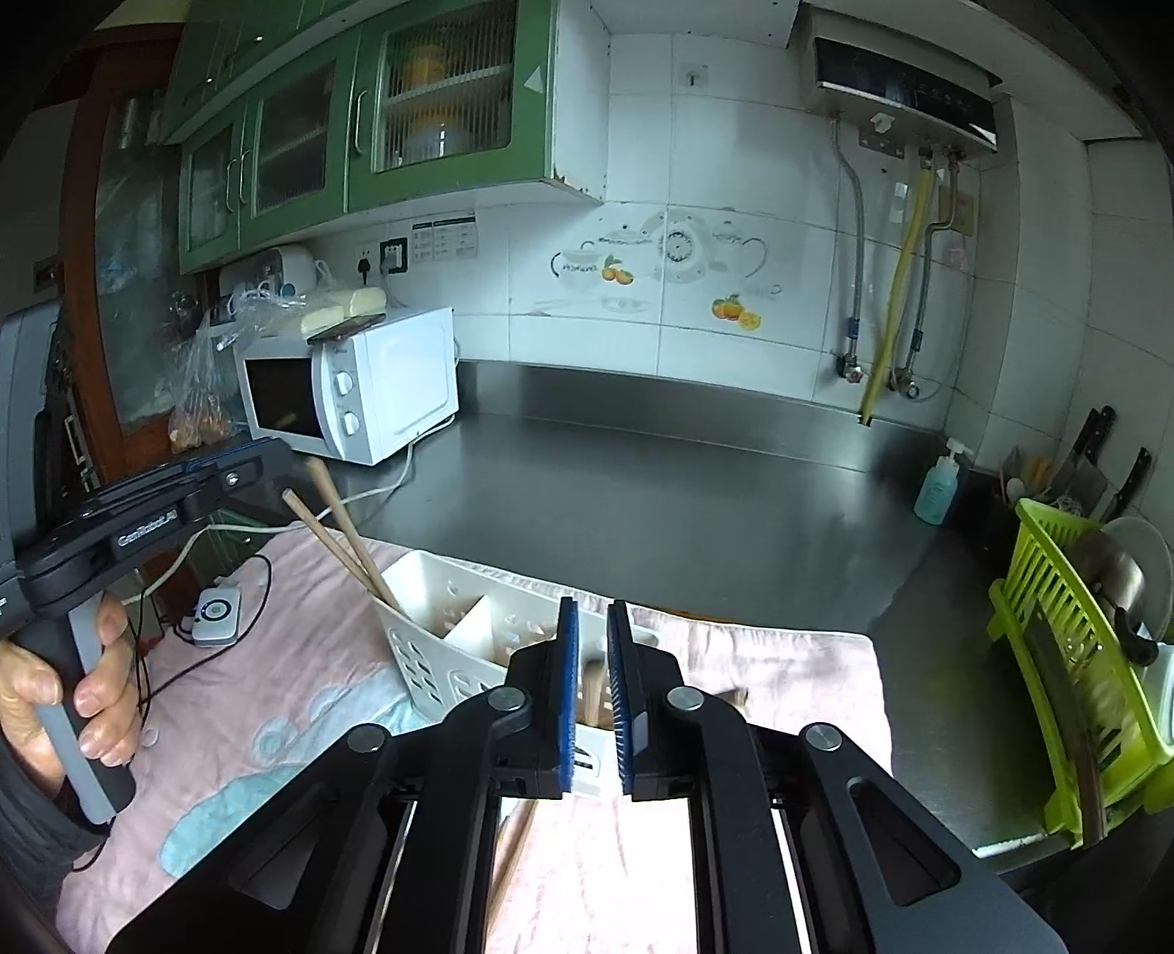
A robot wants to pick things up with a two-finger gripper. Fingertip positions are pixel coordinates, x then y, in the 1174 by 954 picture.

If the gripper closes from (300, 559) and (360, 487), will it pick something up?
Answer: No

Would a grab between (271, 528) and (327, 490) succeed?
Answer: No

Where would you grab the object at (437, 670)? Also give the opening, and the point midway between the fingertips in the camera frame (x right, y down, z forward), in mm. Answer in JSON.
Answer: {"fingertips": [[403, 686], [447, 628]], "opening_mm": 58, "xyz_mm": [-106, 104, 275]}

